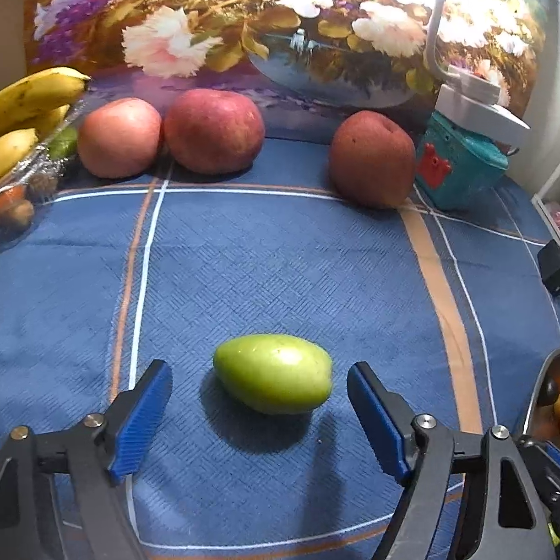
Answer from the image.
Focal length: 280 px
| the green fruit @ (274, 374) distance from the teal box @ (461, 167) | 24 centimeters |
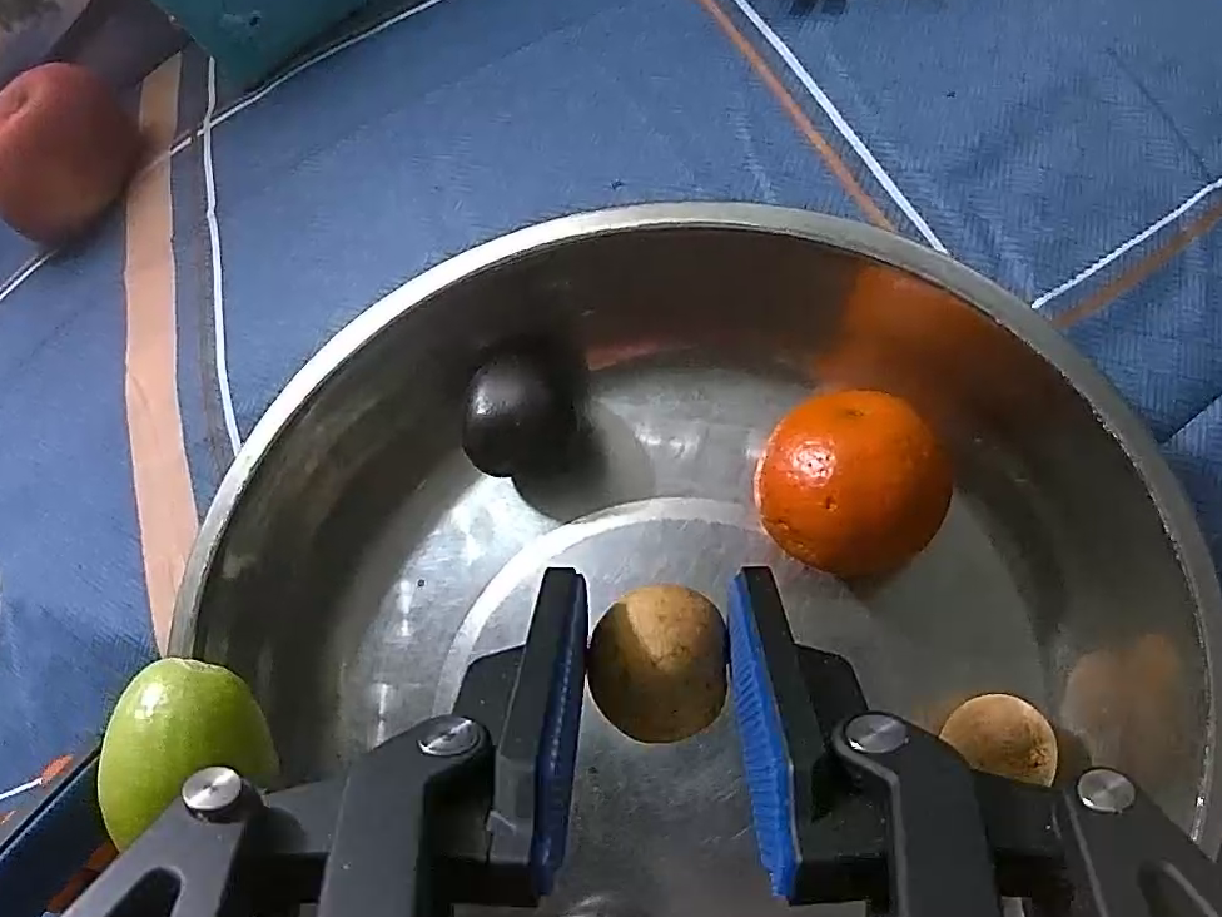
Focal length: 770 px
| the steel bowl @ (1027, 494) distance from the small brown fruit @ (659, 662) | 9 centimeters |
